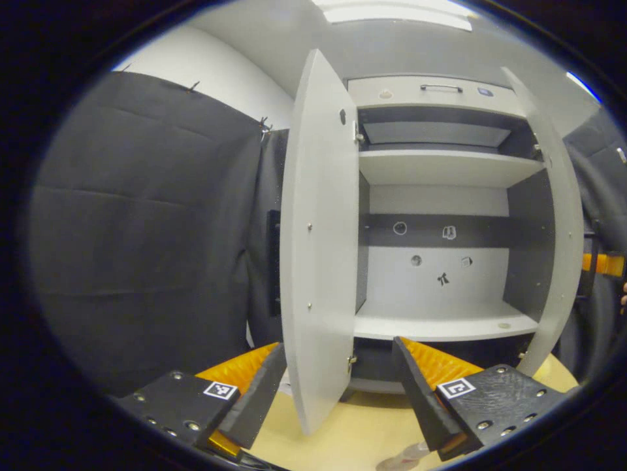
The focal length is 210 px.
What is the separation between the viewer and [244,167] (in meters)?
1.210

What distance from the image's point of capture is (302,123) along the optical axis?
0.223 m

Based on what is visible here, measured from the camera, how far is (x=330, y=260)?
30.9 centimetres

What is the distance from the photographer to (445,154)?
0.401m

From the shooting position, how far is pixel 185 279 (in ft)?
2.687

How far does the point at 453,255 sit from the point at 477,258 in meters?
0.099

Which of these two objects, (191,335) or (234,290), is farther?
(234,290)

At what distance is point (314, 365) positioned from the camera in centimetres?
25.3

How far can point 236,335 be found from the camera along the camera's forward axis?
39.42 inches

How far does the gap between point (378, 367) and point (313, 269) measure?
1.715ft

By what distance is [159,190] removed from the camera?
732mm

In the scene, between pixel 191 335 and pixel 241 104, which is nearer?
pixel 191 335

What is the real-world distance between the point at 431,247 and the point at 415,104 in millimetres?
532

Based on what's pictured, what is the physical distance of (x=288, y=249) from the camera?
213mm

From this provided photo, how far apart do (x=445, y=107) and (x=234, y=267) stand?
1.207 meters

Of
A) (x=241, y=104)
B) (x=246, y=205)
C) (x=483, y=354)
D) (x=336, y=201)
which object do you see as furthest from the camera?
(x=241, y=104)

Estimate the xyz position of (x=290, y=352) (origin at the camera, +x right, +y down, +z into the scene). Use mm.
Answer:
(-31, 156, 210)

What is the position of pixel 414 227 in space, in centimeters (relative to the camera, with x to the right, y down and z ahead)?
(35.2, -3.4, 67.1)

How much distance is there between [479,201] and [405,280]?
43.1 cm

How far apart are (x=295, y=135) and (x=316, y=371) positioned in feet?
1.222

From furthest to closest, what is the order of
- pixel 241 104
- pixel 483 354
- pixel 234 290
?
pixel 241 104
pixel 234 290
pixel 483 354

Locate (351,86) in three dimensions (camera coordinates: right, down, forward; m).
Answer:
(0.106, -0.542, 0.496)

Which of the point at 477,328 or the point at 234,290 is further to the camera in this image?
the point at 234,290
